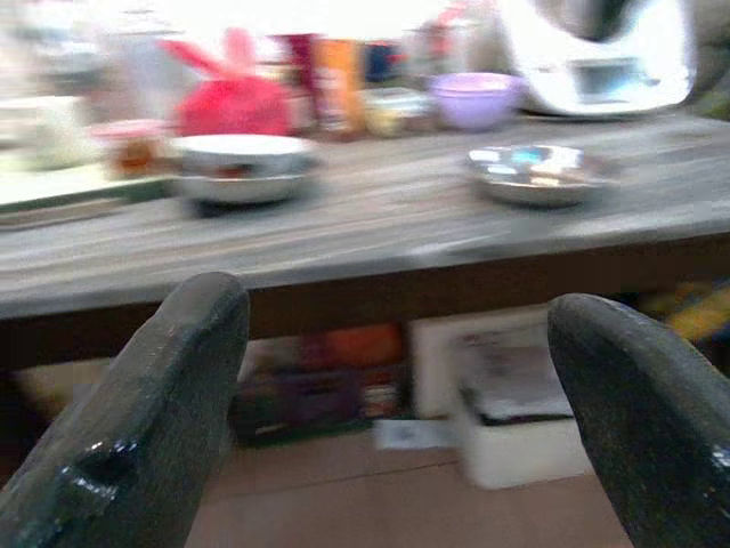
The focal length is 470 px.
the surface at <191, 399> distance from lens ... 70 mm.
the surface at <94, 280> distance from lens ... 386 mm.
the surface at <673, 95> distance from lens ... 762 mm.
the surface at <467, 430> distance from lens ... 950 mm.
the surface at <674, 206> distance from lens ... 436 mm.
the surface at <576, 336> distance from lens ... 89 mm.
